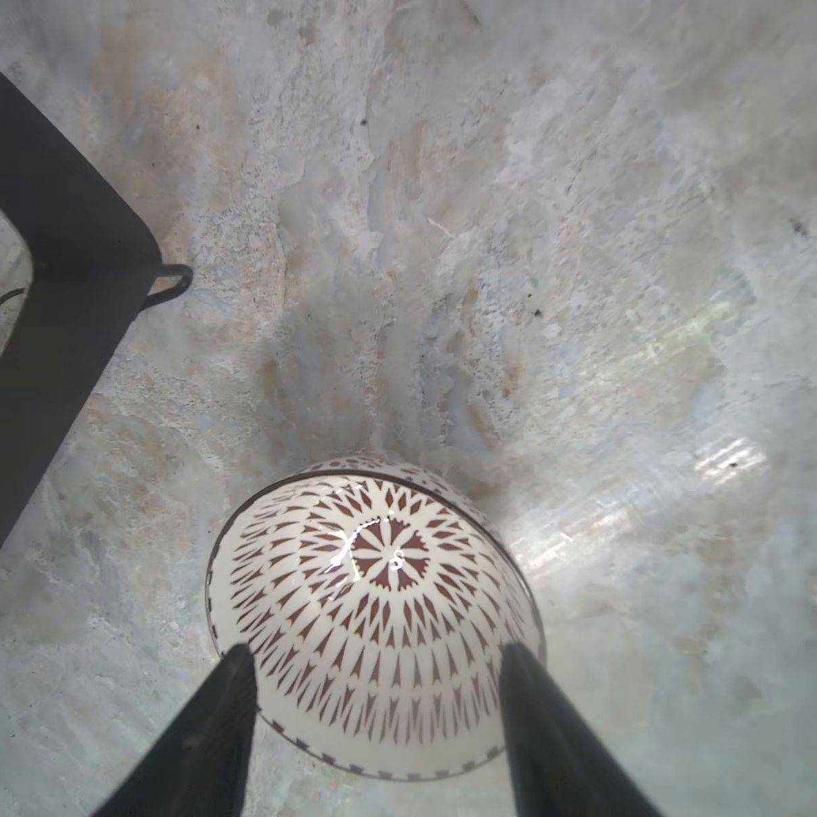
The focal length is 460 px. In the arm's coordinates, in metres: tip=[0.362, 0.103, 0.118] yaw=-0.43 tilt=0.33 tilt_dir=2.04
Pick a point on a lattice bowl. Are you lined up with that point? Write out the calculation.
Lattice bowl: at (368, 588)
Spot straight below the gripper: (437, 472)
Offset right in the image ~ -0.027 m
Offset up in the image ~ -0.049 m
Image right, in the arm's axes = (cos(yaw), sin(yaw)) = (cos(-0.43), sin(-0.43)) = (0.909, -0.417)
Image up, in the arm's axes = (-sin(yaw), cos(yaw)) = (0.417, 0.909)
Move = offset right * image right + offset up * image up = -0.027 * (0.909, -0.417) + (-0.049) * (0.417, 0.909) = (-0.045, -0.033) m
Target = tip + move = (0.362, 0.103) + (-0.045, -0.033) = (0.317, 0.070) m
Length of the move = sqrt((-0.045)**2 + (-0.033)**2) = 0.056 m
Lined up (within 0.02 m)? 0.056 >= 0.02, so no
